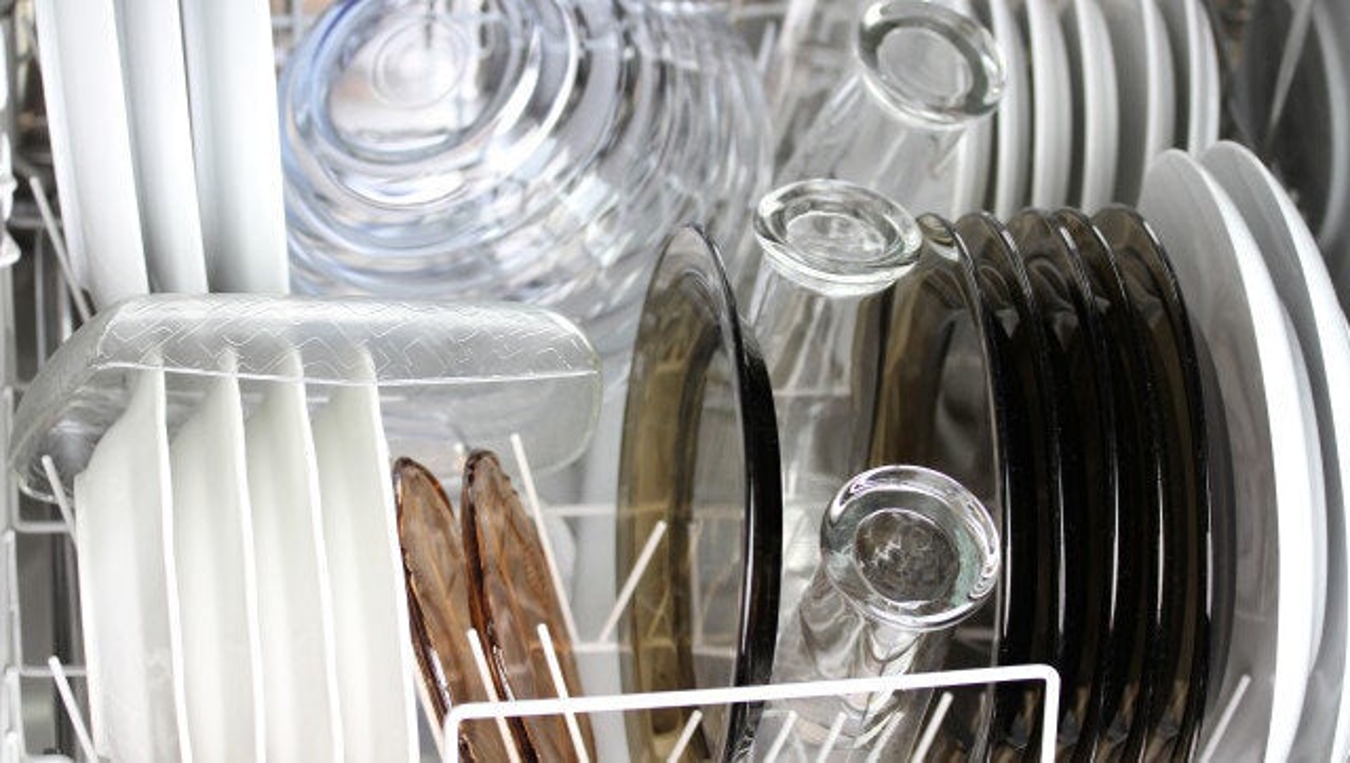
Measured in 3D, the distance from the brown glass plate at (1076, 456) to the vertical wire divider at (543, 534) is 18.3 cm.
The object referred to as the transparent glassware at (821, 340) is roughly 15.5 cm long.
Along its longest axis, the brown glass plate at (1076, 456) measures 16.8 cm.
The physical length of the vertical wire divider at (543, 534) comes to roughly 7.4 cm.
